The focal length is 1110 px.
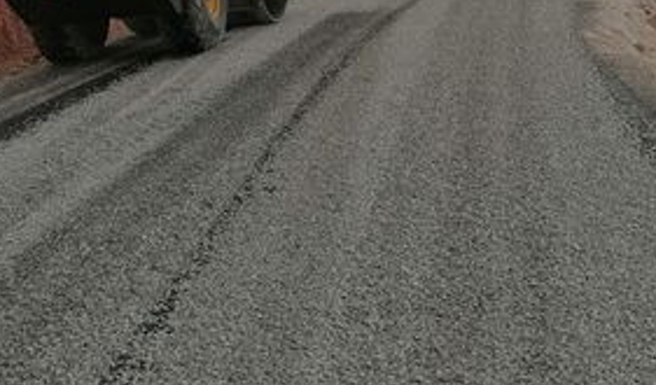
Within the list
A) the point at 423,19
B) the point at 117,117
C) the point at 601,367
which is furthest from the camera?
the point at 423,19

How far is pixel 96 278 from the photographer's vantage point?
6991 mm

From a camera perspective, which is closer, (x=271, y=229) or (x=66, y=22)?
(x=271, y=229)

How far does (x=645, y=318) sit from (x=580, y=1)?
46.1 ft

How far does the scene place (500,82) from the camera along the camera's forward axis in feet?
38.8

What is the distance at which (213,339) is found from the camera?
6064 millimetres

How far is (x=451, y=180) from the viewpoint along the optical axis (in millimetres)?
8466

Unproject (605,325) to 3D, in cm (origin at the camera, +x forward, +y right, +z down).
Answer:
(594, 149, 71)

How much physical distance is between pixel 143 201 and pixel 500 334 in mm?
3456

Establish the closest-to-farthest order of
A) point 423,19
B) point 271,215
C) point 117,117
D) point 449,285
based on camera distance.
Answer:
point 449,285
point 271,215
point 117,117
point 423,19

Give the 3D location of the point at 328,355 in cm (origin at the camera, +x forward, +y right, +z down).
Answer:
(582, 0, 84)

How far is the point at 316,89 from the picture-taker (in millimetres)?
11911

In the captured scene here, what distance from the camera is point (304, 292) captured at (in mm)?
6597

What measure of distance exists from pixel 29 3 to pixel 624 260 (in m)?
9.55

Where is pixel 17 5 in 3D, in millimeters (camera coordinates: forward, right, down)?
(14205, -3920, -2370)

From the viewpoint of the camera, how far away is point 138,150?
9.87 m

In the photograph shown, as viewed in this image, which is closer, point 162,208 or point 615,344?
point 615,344

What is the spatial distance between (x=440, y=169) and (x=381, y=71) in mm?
4167

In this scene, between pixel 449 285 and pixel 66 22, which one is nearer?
pixel 449 285

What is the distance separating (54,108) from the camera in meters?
11.9

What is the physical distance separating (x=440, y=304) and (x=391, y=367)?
0.79m

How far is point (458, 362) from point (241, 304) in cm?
145

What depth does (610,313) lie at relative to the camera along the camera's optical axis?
6.08 meters
